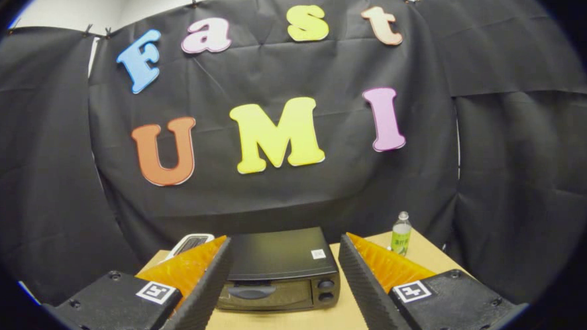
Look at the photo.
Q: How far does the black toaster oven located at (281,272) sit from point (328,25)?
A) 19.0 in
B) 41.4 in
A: B) 41.4 in
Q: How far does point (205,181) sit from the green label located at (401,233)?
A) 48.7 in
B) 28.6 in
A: B) 28.6 in
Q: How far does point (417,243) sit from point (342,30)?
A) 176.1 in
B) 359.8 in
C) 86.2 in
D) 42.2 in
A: D) 42.2 in
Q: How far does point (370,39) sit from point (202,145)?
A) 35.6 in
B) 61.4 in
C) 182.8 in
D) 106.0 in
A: A) 35.6 in
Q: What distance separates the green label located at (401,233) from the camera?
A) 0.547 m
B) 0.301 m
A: A) 0.547 m
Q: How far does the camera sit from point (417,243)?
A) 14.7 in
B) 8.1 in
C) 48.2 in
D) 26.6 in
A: D) 26.6 in
